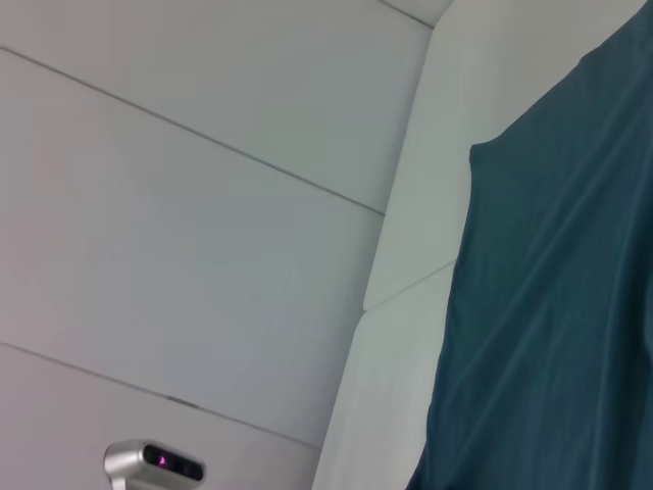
| pixel (195, 438) depth value | 90.0 cm |
| point-to-point distance pixel (150, 414)–pixel (82, 230) | 28.8 cm |
| pixel (400, 369) depth | 72.6 cm |
| range to pixel (146, 341) | 90.9 cm |
